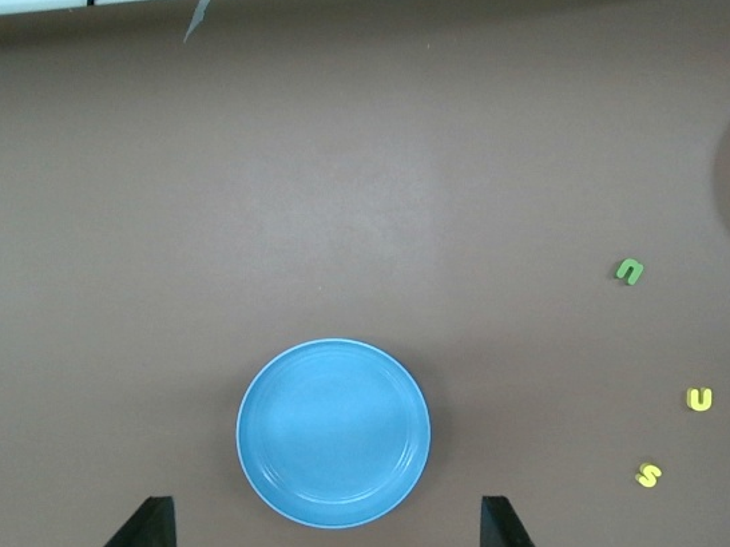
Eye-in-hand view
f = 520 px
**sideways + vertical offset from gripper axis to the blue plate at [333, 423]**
2.1 centimeters left; 8.8 centimeters down.

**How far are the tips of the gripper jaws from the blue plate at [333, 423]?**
38.5 centimeters.

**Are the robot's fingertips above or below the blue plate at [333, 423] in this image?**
Below.

